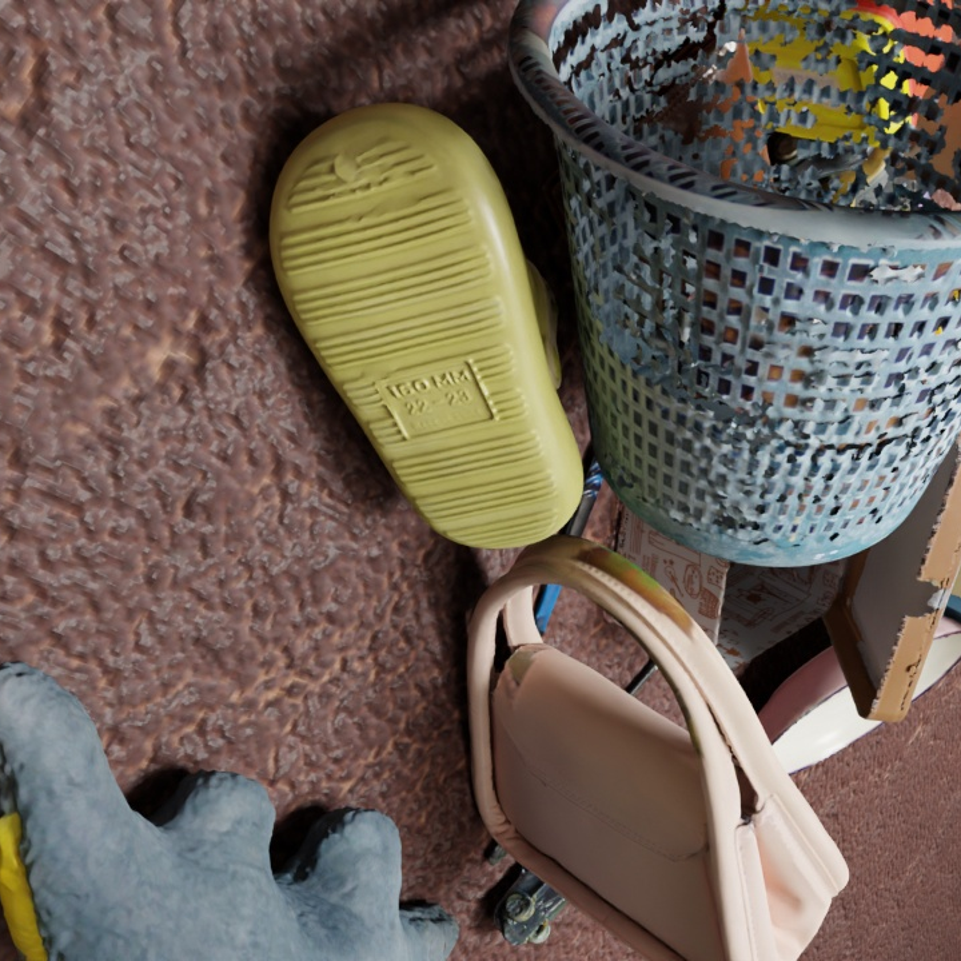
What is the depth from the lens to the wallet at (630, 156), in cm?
57.4
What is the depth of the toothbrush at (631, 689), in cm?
73.5
